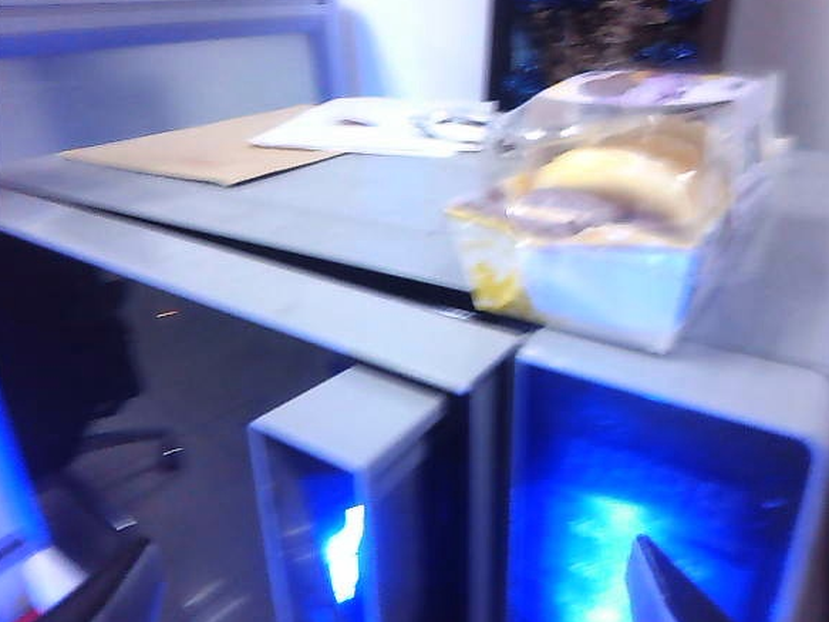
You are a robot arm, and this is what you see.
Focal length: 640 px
To get my fingers lined up with the box at (617, 208), which way and how far do I move sideways? Answer: Right 5.0 centimetres.
By how much should the gripper move forward to bring its tips level with the box at (617, 208)? Answer: 9.5 centimetres.
